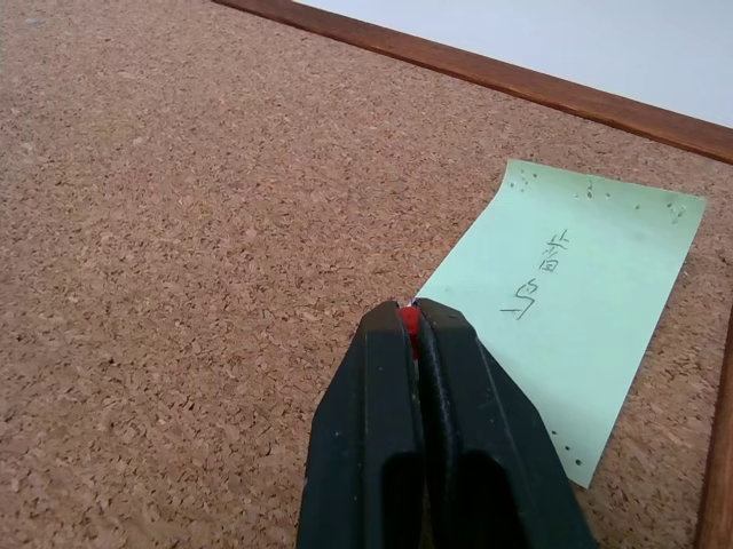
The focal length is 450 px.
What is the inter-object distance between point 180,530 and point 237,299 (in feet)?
0.173

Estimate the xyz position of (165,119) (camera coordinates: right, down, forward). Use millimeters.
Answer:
(-72, -58, 165)

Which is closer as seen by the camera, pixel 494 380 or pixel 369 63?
pixel 494 380

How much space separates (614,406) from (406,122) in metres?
0.115

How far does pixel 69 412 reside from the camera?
0.097m

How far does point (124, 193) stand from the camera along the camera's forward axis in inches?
5.51

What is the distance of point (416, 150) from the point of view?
0.512 ft

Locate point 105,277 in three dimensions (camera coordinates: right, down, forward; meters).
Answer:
(-0.068, 0.001, 0.120)

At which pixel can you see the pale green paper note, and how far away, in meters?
[578, 297], 0.117 meters

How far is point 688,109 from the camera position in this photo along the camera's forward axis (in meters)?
0.191

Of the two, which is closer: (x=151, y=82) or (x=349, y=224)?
(x=349, y=224)

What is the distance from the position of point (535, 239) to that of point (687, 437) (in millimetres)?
60

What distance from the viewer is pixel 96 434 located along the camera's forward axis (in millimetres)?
94

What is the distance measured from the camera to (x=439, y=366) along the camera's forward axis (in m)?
0.073

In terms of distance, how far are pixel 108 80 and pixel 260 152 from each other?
0.275 feet

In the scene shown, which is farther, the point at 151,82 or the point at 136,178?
the point at 151,82

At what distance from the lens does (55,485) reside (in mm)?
88

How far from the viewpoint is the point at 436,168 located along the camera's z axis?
150 millimetres
